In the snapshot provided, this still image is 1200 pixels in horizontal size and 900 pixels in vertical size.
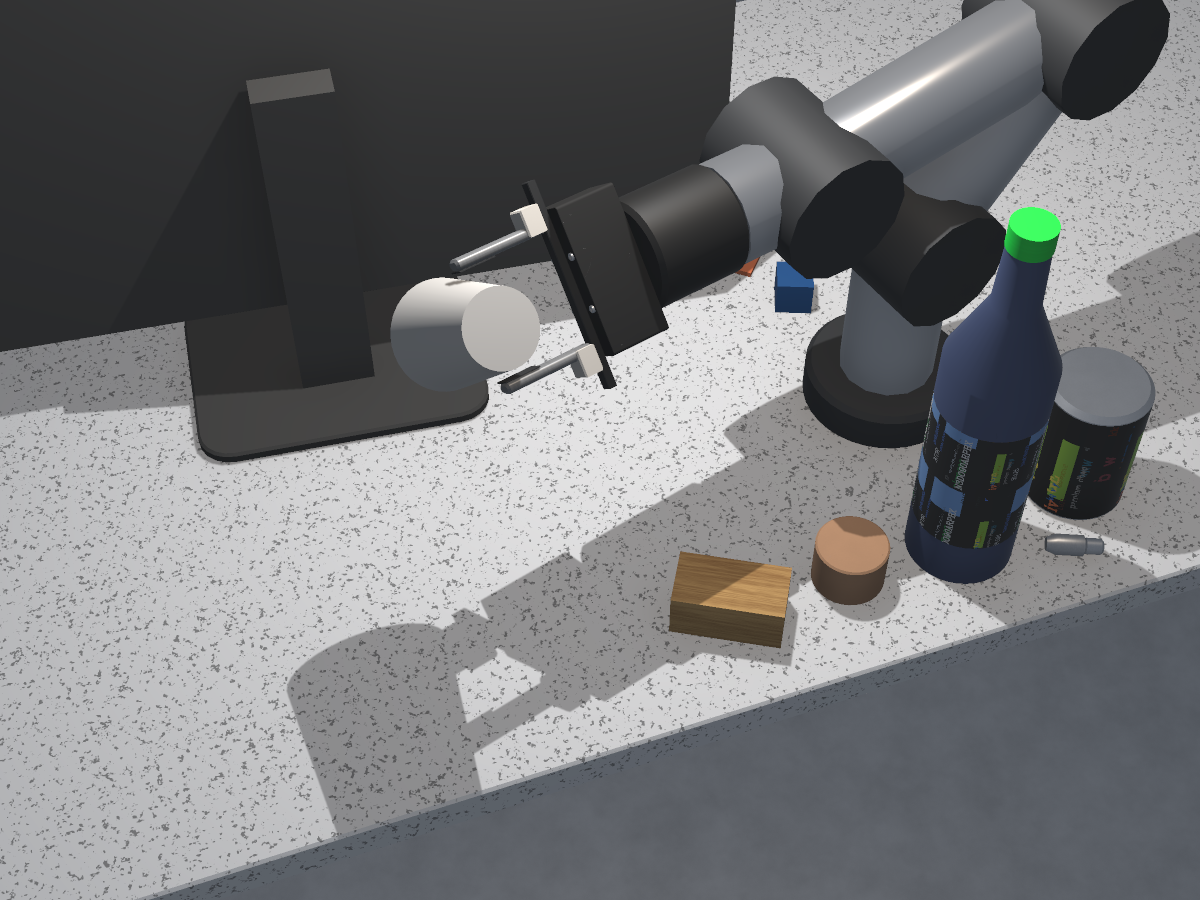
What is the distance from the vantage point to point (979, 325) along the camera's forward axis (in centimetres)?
110.2

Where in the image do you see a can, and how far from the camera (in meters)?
(1092, 433), 1.213 meters

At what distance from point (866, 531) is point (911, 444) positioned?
0.398ft

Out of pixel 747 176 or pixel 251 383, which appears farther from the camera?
pixel 251 383

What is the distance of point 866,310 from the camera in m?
1.270

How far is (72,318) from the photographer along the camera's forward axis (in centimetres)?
128.8

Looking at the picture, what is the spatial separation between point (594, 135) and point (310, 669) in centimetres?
42.5

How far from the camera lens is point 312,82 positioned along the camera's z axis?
117.0 cm

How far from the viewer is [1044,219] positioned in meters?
1.050

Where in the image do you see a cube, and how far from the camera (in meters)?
[792, 290], 1.407 meters

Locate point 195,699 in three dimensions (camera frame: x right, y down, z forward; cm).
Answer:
(-26.9, 16.6, 118.8)

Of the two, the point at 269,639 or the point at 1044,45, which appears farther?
the point at 269,639

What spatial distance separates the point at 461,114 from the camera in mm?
1235

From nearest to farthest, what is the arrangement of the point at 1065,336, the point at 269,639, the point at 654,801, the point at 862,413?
the point at 269,639 → the point at 862,413 → the point at 1065,336 → the point at 654,801

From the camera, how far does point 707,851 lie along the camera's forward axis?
7.021 feet

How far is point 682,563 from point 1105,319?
0.440 metres

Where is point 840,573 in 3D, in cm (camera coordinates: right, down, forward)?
(16.3, 8.4, 121.2)

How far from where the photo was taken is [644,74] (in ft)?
4.091

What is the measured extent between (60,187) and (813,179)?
1.654ft
